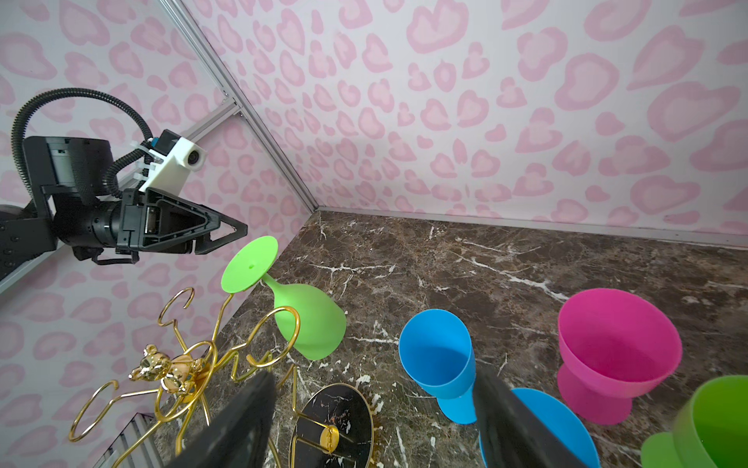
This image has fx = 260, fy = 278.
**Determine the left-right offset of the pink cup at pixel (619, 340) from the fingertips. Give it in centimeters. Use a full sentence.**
The lateral shift required before the jaws line up with the pink cup at pixel (619, 340) is 26.6 cm right.

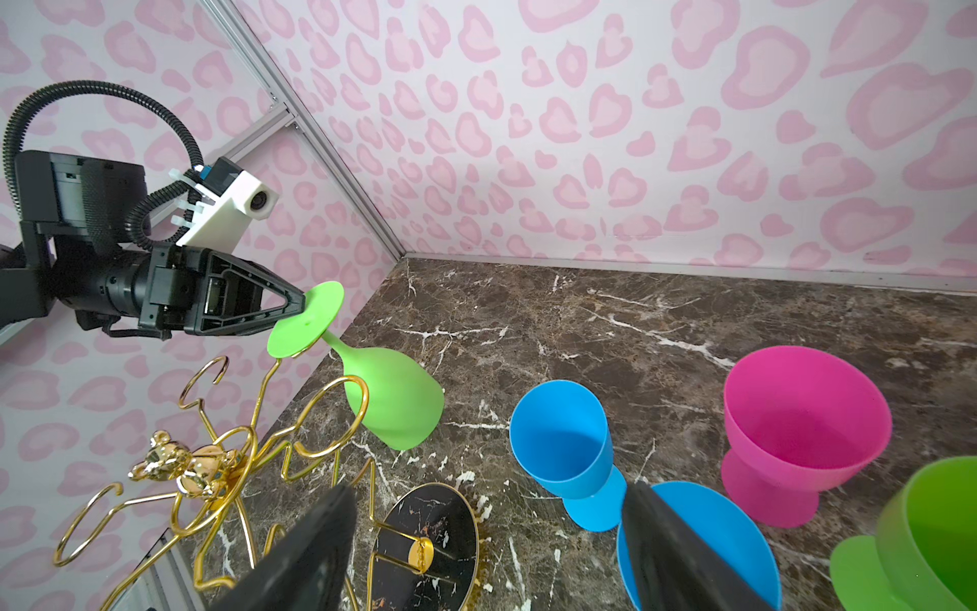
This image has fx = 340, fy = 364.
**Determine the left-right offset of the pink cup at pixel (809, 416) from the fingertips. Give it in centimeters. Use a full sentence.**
The lateral shift required before the jaws line up with the pink cup at pixel (809, 416) is 25.7 cm right.

